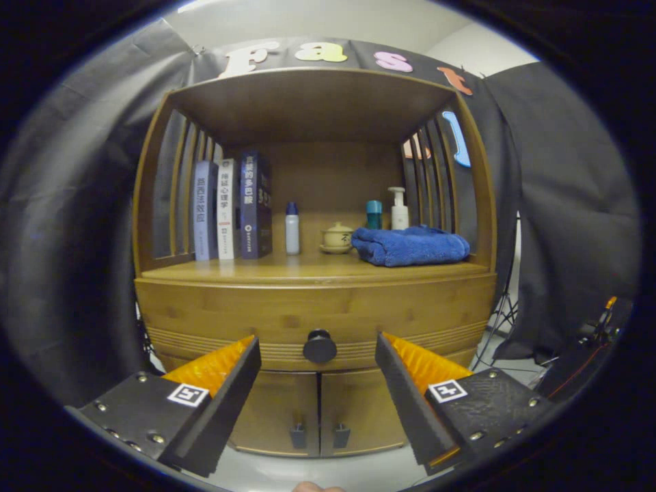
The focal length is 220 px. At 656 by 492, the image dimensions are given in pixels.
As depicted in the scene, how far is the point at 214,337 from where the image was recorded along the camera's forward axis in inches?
9.56

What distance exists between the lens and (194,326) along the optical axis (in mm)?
239

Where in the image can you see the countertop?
(286, 268)

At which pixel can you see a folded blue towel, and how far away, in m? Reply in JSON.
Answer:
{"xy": [409, 246], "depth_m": 0.317}

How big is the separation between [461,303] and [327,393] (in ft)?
0.80

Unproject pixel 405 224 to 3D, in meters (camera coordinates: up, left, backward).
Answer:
(0.064, -0.197, -0.544)

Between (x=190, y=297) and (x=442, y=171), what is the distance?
1.738ft

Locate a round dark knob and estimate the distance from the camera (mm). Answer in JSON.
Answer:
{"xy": [320, 345], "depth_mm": 228}

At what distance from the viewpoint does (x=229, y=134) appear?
1.594 ft

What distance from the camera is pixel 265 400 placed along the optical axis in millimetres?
255

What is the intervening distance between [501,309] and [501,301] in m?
0.06

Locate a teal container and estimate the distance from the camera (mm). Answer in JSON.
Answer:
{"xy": [373, 214], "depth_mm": 533}

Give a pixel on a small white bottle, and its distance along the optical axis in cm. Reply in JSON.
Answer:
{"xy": [291, 228], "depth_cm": 51.2}

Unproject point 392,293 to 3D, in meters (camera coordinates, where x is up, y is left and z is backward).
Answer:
(-0.065, -0.078, -0.257)

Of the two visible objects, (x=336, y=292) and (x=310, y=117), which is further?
(x=310, y=117)

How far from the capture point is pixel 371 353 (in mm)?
259

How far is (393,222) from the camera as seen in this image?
0.56 m

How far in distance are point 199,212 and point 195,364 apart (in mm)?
410

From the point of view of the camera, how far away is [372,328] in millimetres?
258

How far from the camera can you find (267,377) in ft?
0.82

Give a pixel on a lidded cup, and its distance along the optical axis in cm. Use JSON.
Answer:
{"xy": [337, 238], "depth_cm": 51.0}

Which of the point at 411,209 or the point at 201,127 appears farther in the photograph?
the point at 411,209

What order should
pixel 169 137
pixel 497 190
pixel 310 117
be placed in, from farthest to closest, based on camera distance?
pixel 497 190 → pixel 169 137 → pixel 310 117
